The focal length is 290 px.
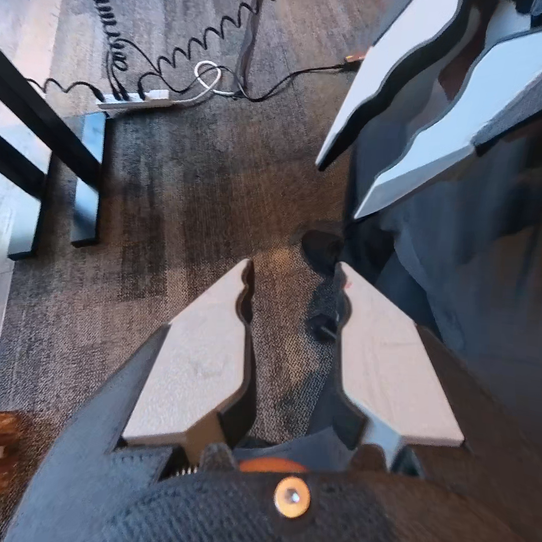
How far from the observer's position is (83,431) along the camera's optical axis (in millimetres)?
65

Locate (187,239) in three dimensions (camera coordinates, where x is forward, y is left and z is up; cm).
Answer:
(93.4, 25.1, 9.2)

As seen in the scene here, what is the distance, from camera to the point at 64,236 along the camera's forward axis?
39.24 inches

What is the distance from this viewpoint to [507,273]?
0.178 m

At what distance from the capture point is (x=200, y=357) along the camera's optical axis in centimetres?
8.2

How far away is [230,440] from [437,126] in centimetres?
15.3

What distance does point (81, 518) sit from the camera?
0.050 metres

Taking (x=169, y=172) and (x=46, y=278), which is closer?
(x=46, y=278)

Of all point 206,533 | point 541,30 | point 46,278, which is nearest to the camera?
point 206,533

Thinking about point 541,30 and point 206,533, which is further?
point 541,30

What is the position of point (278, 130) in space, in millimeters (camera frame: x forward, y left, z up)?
(1081, -32, 491)

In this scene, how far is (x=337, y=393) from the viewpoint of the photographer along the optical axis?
69 millimetres

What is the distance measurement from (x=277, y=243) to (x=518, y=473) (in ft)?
2.767

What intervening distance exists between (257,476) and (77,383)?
0.920m

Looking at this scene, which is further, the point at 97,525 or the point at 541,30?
the point at 541,30

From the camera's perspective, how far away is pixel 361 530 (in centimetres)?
4.2

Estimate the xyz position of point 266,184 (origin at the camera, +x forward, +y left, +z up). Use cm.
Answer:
(98.4, 1.2, 27.5)

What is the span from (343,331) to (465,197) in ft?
0.589

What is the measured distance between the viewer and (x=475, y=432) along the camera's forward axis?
0.188 ft

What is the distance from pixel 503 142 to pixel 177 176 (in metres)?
0.994

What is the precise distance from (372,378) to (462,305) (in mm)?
164

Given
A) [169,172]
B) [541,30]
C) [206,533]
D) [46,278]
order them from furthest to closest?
[169,172] → [46,278] → [541,30] → [206,533]

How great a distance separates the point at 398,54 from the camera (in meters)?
0.151
